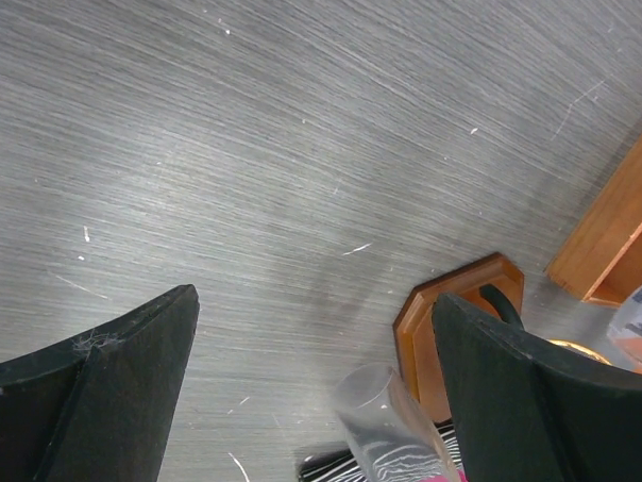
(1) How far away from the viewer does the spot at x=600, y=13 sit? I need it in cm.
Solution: 29 cm.
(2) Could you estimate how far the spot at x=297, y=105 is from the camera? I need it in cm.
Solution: 25 cm.
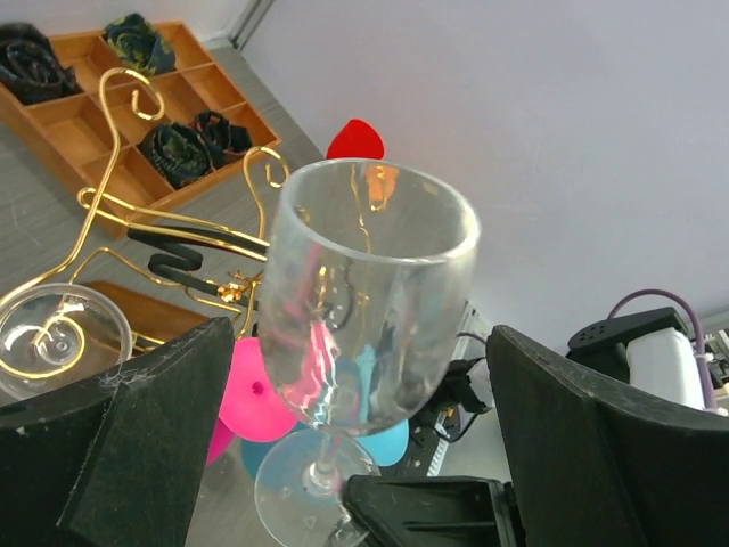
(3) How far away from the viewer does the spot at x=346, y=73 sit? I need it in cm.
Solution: 89 cm.
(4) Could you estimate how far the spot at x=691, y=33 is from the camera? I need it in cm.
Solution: 65 cm.
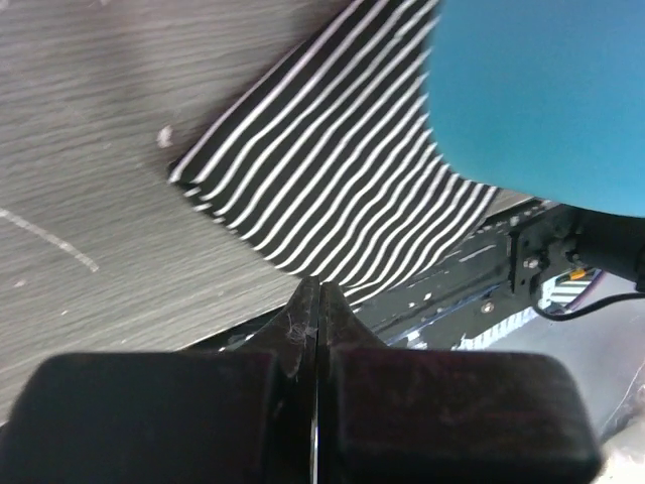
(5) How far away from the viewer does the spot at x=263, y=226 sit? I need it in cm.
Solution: 21 cm.
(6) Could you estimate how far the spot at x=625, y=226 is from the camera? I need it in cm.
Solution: 33 cm.
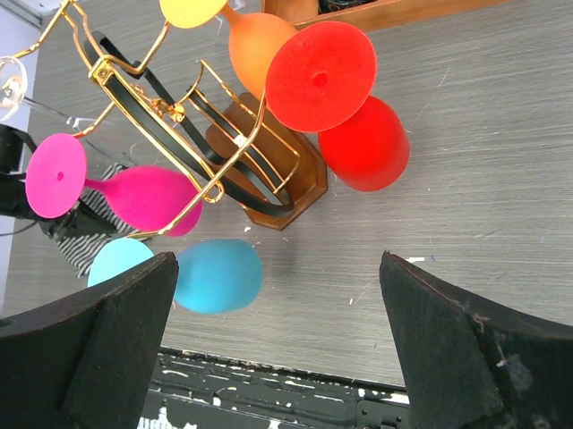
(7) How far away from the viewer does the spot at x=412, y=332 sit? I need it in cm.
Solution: 11 cm.
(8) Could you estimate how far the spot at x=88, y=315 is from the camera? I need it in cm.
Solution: 8 cm.
